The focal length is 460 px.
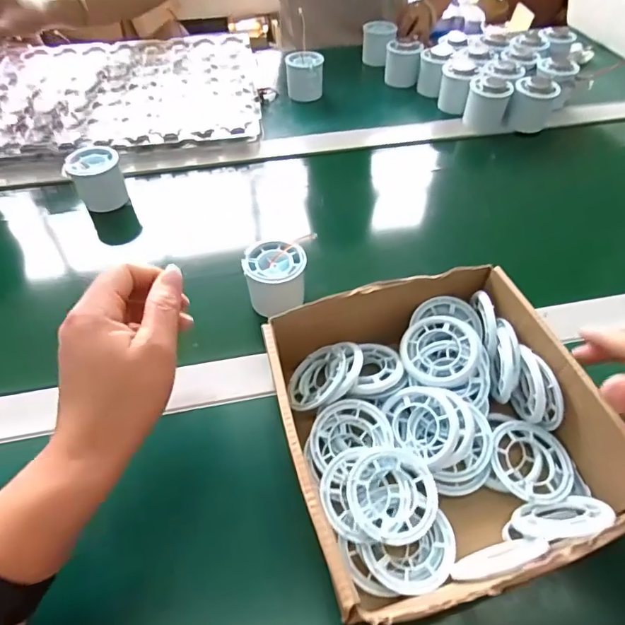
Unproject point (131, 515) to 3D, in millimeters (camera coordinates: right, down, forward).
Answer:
(-136, 153, 345)

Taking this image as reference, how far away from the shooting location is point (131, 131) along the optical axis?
57.9 cm

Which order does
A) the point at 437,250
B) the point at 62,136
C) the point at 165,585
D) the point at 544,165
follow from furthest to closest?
1. the point at 437,250
2. the point at 544,165
3. the point at 62,136
4. the point at 165,585

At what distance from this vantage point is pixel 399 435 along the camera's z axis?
333 millimetres

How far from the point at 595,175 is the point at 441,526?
84.2cm

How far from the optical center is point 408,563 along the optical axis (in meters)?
0.286

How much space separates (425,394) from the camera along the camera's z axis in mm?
331

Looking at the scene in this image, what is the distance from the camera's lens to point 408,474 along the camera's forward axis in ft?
1.004

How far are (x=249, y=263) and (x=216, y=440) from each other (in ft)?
0.535

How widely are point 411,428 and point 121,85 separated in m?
0.626

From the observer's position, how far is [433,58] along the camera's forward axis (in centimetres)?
66.5

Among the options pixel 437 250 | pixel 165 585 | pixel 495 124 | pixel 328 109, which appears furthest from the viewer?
pixel 437 250

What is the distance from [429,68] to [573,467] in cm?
57.6

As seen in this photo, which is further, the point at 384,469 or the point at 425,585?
the point at 384,469

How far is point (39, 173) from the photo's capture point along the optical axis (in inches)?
23.04

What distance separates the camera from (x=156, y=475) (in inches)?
14.59

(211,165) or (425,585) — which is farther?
(211,165)

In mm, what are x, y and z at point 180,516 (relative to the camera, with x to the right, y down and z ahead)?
(-108, 167, 375)

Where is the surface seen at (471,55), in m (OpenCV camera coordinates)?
(0.231, -0.375, 0.668)

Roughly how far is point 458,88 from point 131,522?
2.125 ft

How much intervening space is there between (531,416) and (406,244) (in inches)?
32.32

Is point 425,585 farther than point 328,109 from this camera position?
No

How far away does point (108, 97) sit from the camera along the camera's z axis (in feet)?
2.072
